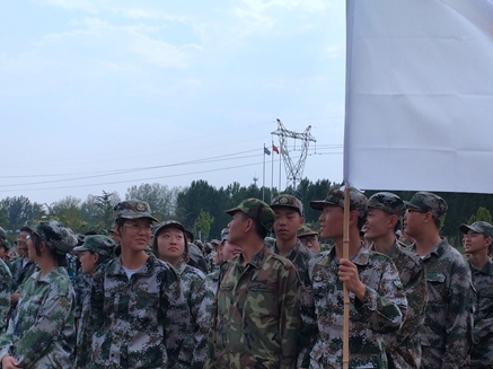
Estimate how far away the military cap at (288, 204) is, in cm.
392.0
